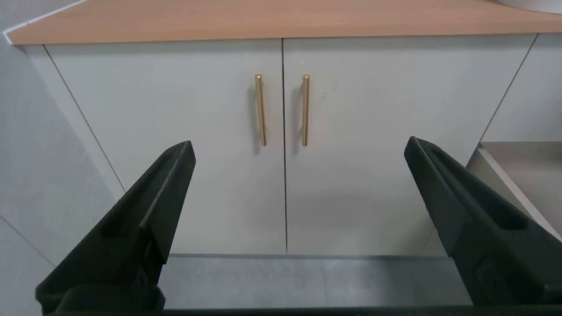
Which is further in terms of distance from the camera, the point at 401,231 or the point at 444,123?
the point at 401,231

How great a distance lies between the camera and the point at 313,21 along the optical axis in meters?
0.460

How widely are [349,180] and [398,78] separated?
10.50 inches

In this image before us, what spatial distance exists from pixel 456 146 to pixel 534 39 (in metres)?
0.226

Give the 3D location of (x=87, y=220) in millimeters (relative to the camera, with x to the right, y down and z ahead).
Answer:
(-441, 134, 648)

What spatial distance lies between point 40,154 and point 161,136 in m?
0.211

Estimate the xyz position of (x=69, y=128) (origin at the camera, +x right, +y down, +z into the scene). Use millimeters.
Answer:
(-436, -69, 586)

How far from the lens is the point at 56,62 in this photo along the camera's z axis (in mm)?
496

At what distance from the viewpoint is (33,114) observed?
1.657 feet

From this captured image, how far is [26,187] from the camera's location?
49.7cm

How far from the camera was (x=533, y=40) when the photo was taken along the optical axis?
0.454 m

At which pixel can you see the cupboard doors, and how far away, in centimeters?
[378, 150], 61.6 centimeters

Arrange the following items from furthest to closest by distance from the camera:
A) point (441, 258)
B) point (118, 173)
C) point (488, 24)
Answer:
1. point (441, 258)
2. point (118, 173)
3. point (488, 24)

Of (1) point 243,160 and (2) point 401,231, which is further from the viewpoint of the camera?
(2) point 401,231

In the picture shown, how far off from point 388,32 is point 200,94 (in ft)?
1.106

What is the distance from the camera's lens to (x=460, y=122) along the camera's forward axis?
0.563m

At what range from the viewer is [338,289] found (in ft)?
3.145

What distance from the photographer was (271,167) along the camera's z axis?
0.658 metres
